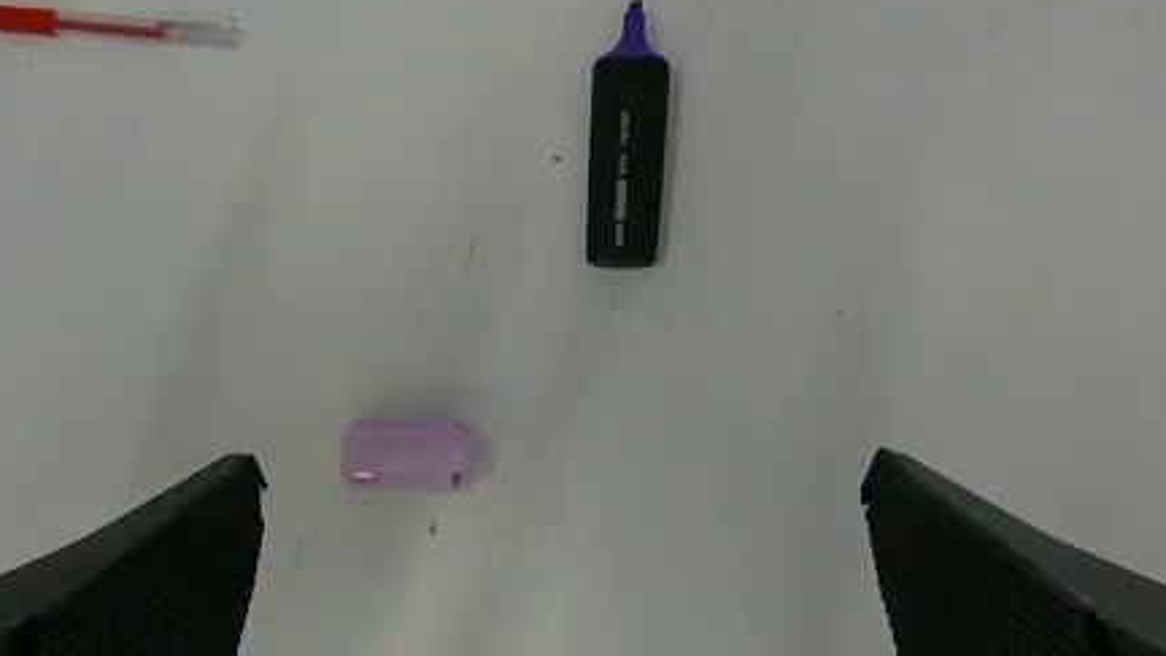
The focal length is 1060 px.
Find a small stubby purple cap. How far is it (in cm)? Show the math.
Location: (430, 454)
Endpoints: (344, 454), (481, 454)
Size in the image = 481 - 344 = 137 px
True size: about 4.5 cm
Distance = focal length * true size / size in the image = 1060 * 4.5 / 137 = 34.8 cm
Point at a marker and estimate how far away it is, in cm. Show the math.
Location: (627, 82)
Endpoints: (589, 132), (665, 135)
Size in the image = sqrt((665 - 589)^2 + (135 - 132)^2) = 76 px
True size: about 2.6 cm
Distance = focal length * true size / size in the image = 1060 * 2.6 / 76 = 36.3 cm
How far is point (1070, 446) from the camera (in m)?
0.325
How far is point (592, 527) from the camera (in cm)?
34.4
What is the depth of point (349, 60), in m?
0.405
